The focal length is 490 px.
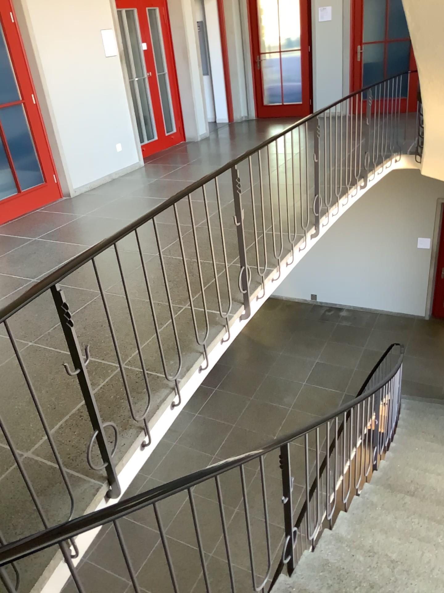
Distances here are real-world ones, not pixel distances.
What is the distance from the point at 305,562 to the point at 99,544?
128cm

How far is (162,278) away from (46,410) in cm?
84

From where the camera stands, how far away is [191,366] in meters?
2.67

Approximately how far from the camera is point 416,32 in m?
2.68

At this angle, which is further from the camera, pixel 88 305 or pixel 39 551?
pixel 88 305

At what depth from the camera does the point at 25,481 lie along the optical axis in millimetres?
1946

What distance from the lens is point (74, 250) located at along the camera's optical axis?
14.1 ft

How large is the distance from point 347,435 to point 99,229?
295 centimetres

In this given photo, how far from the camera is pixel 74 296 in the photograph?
3250mm

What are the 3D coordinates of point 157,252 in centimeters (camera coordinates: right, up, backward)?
(-30, 17, -227)

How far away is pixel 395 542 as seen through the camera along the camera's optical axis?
3.00 metres

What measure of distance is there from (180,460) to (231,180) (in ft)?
5.11

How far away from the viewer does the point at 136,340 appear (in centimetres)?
282

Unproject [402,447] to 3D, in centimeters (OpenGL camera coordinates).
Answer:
(180, -156, -486)

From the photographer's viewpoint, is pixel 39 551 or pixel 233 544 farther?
pixel 233 544

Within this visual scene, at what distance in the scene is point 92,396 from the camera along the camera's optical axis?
7.78ft

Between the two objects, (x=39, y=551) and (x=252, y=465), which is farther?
(x=252, y=465)

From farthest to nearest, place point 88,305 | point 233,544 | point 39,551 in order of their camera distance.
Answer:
point 88,305, point 233,544, point 39,551

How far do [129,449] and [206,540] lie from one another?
0.51m

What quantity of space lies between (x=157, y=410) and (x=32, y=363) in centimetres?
80

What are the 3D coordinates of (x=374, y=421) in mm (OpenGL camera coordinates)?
(1262, -1079, -4020)

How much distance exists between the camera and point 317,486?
2.78m

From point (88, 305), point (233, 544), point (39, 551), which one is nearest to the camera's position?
point (39, 551)
